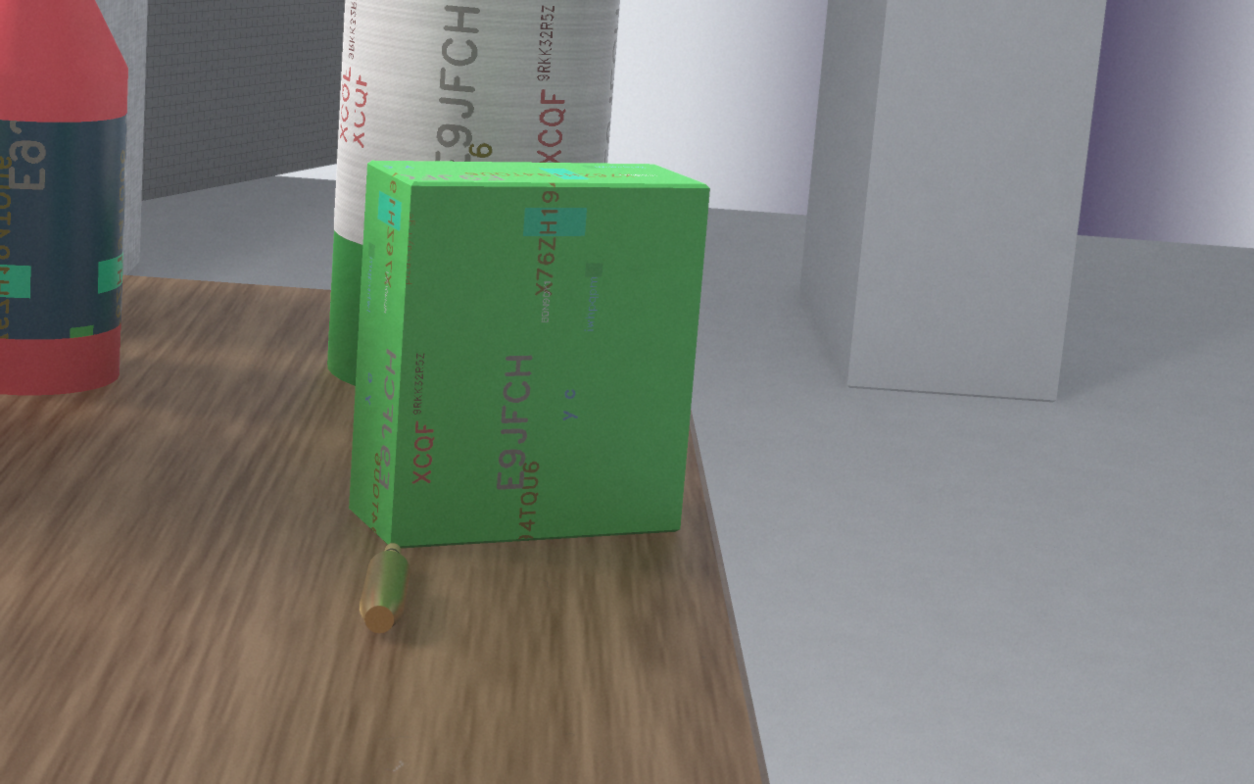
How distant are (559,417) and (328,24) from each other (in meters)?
4.625

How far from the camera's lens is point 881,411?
11.026 ft

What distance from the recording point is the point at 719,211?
4961 mm

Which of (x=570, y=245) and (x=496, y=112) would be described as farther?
(x=496, y=112)

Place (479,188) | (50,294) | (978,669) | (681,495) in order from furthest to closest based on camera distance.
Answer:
(978,669), (50,294), (681,495), (479,188)

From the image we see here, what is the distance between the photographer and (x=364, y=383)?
1.747ft

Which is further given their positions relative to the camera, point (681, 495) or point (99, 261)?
point (99, 261)

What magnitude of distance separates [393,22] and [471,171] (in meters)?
0.125

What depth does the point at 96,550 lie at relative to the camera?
50.5cm

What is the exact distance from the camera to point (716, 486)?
291.4cm

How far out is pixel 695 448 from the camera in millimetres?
626

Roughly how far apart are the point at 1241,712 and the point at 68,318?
1847mm

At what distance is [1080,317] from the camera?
13.620 ft

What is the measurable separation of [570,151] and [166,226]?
374.8cm

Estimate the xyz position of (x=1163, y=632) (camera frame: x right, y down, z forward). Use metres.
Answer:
(0.564, 0.253, 2.503)

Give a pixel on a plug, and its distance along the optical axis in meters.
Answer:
(385, 589), 0.468 meters

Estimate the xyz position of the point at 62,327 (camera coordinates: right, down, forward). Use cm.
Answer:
(-14.8, -1.7, 62.3)

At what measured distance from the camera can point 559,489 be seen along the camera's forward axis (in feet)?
1.753
